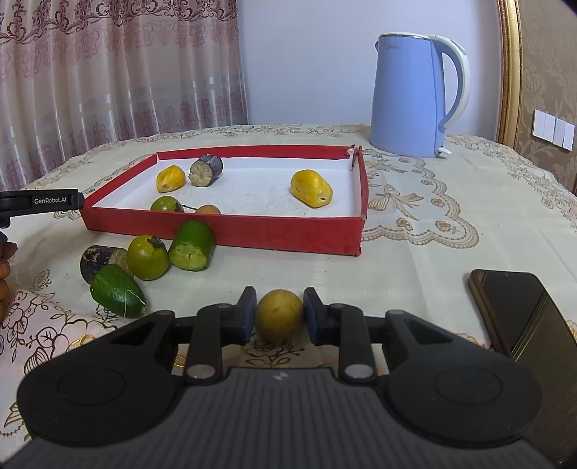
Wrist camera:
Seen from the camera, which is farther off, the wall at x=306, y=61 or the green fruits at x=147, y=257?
The wall is the more distant one.
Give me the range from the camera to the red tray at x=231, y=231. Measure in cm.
I'd say 21.6 centimetres.
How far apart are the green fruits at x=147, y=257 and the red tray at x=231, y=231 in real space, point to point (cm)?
My estimate is 7.0 centimetres.
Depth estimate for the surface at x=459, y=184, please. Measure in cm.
33.2 centimetres from the camera.
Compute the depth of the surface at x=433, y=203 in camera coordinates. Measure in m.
Estimated at 0.286 metres.
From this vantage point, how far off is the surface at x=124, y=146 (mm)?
Depth: 634 millimetres.
